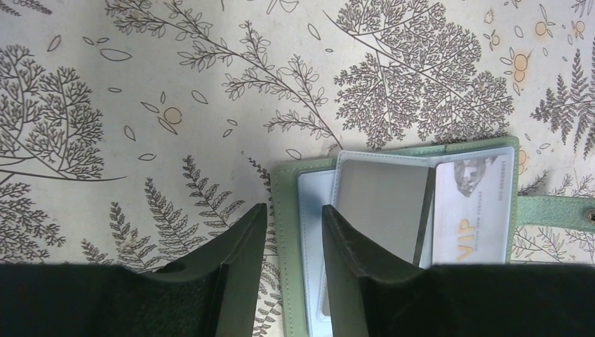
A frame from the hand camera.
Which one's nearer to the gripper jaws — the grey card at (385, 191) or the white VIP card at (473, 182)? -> The grey card.
